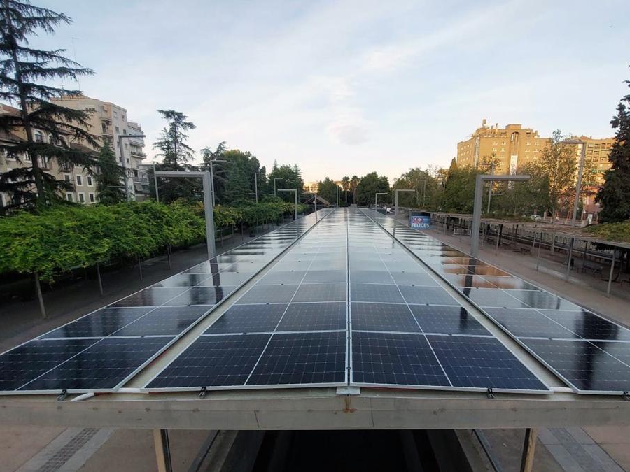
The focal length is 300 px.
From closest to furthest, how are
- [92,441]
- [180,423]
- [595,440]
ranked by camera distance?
1. [180,423]
2. [595,440]
3. [92,441]

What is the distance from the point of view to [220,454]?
7249 mm

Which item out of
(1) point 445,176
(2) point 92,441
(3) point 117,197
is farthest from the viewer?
(1) point 445,176

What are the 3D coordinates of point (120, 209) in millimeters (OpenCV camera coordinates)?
(-11346, -1590, 19701)

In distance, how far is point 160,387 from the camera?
191 inches

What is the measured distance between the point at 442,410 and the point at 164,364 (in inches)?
181

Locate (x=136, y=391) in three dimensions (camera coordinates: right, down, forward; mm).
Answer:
(-2574, 2296, 4832)

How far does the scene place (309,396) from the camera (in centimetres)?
434

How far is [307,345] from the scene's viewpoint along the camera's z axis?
571 cm

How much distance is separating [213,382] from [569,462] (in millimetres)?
7819

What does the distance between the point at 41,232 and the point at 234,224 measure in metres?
24.4

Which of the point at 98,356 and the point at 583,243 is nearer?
the point at 98,356

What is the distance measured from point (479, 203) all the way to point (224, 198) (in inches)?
1757

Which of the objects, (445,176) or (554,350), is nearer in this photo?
(554,350)

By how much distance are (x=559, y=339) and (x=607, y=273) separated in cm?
2070

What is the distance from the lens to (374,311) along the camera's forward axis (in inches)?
284

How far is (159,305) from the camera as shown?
8.63 m

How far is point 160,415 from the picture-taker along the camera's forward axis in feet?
15.1

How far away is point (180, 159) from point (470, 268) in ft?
144

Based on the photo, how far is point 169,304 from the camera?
866cm

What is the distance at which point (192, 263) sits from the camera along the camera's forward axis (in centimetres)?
2577

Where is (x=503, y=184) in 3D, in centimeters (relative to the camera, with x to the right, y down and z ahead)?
(2843, -764, 4179)

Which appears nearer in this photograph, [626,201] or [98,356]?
[98,356]
